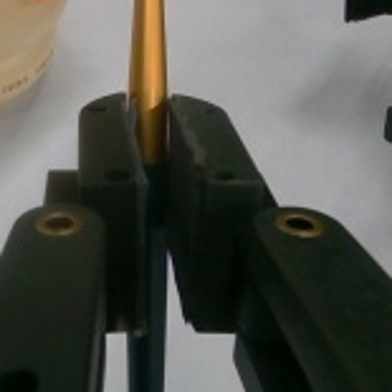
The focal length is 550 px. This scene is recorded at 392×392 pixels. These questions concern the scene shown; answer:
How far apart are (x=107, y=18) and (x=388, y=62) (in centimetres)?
19.9

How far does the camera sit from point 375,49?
39.6 centimetres

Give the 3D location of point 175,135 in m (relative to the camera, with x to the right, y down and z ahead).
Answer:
(-0.004, -0.011, 0.104)

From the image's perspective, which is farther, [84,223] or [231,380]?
[231,380]

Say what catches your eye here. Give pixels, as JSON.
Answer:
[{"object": "pen", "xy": [145, 31]}]

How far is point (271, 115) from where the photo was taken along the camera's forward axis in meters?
0.324

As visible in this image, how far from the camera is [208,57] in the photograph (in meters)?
0.325

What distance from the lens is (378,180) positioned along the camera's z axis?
0.335 m

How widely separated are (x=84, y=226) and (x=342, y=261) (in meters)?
0.034

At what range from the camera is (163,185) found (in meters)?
0.109

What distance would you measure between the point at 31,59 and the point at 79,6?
0.271 ft

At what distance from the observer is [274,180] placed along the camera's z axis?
302mm

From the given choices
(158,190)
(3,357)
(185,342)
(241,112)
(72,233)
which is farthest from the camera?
(241,112)

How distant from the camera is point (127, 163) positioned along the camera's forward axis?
8.8cm

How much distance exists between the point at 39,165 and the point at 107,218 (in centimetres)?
17.5

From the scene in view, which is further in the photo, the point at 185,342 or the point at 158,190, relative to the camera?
the point at 185,342

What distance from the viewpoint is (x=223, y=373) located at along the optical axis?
239 mm

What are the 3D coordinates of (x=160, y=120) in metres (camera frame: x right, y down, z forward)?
(-0.008, -0.016, 0.114)
